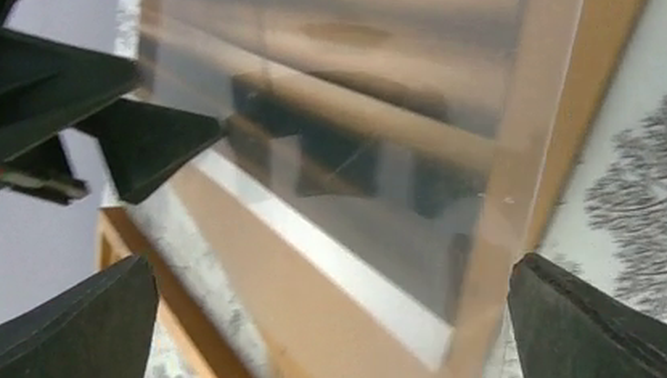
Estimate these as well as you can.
Does the spot at pixel (621, 172) fall at a range of less than 15 cm from the camera?
No
How far is the spot at pixel (45, 362) away from the spot at pixel (175, 82)?
38.8 cm
the depth at the spot at pixel (45, 362)?
9.3 cm
Guess how far the spot at pixel (166, 69) is from the lens.
48.0 cm
Find the depth of the spot at pixel (656, 242).
17.4 cm
Estimate how far from the lens the spot at pixel (175, 82) is.
46.4 cm
I want to know how far the spot at pixel (204, 7) is from the camera.
42.2 cm
